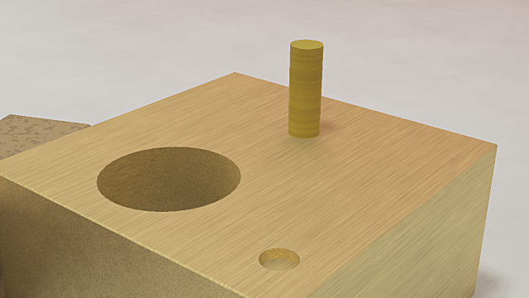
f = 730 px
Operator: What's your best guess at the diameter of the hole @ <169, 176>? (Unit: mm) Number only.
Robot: 48
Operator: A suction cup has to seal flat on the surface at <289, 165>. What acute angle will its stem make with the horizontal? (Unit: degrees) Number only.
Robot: 90
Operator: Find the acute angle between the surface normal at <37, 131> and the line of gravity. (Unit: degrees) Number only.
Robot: 0
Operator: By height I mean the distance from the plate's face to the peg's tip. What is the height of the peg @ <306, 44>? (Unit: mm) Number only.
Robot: 35
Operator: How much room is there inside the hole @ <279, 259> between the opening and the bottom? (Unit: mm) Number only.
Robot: 3
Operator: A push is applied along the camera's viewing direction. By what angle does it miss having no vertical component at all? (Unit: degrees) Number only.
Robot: 25
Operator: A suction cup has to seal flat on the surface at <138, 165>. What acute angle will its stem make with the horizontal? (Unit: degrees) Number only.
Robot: 0
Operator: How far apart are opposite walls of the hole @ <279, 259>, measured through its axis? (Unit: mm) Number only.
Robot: 11
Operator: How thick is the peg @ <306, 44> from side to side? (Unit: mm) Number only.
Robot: 12
